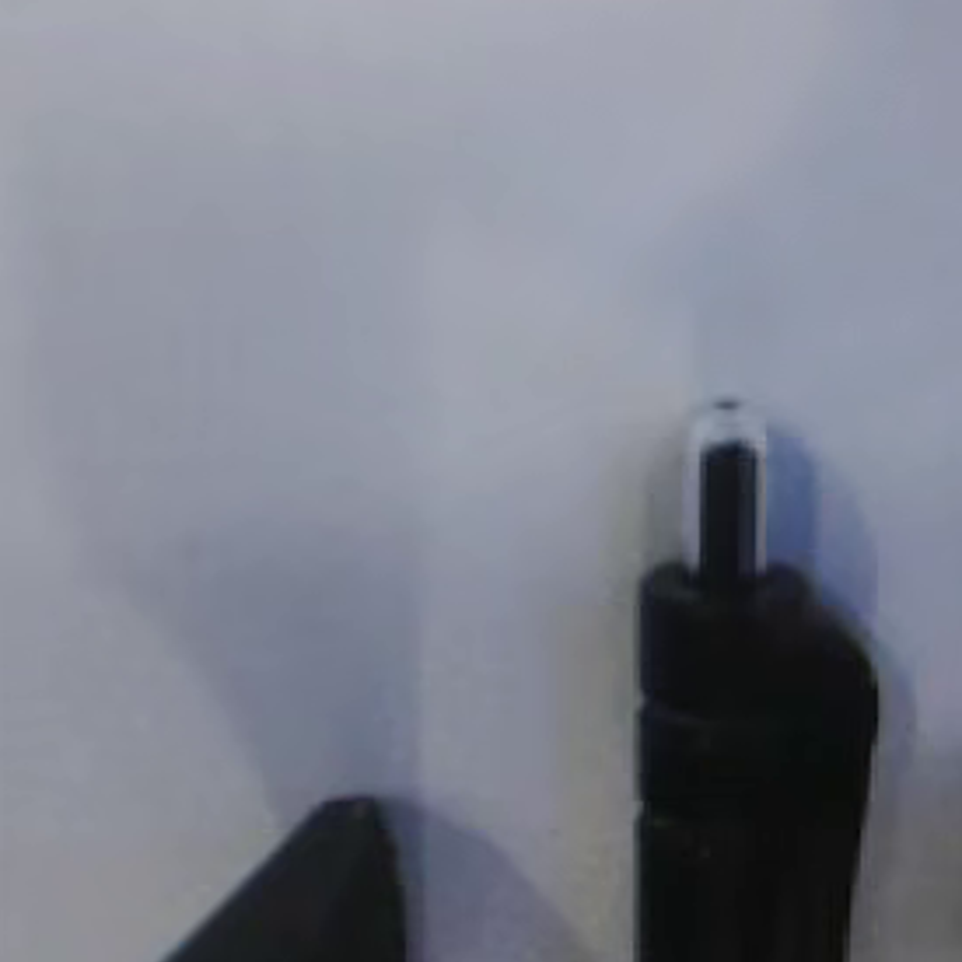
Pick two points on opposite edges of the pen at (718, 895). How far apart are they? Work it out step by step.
Physical size ≈ 1.5 cm
Edges: (633, 894), (850, 897)
Size in the image = √((850 - 633)² + (897 - 894)²) = 217 px
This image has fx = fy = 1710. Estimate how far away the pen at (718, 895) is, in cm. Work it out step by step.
Distance = focal length · physical size / size in the image = 1710 · 1.5 / 217 = 11.8 cm
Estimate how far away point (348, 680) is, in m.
0.117
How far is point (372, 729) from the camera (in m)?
0.118
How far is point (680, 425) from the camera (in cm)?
11.5
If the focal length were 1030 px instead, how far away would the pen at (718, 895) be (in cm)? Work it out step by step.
Distance = focal length · physical size / size in the image = 1030 · 1.5 / 217 = 7.1 cm
